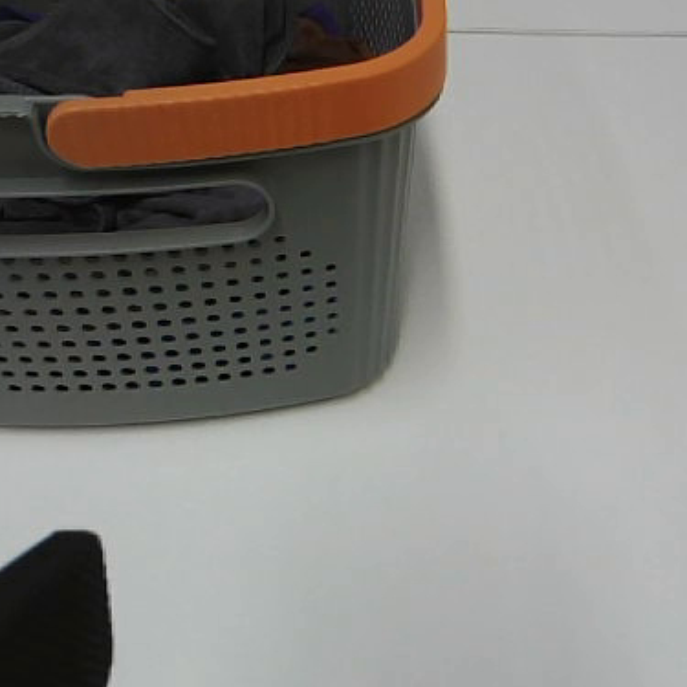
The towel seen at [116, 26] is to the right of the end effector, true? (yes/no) no
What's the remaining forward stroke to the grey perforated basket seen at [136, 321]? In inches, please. It's 10.4 in.
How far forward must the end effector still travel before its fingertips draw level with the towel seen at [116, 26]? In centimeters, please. That'd be 40.5 cm.
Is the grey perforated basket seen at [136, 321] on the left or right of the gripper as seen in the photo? Left.
